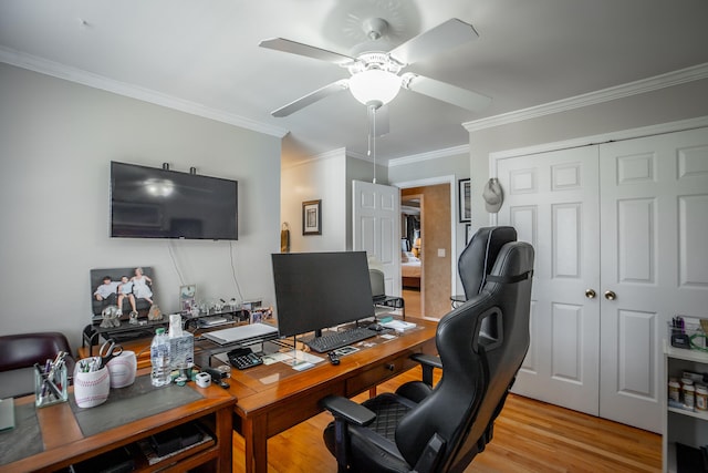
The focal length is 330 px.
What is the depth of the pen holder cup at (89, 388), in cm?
106.4
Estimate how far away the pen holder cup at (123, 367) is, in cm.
119.7
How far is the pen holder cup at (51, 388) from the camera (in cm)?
111.5
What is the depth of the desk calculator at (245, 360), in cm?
147.0
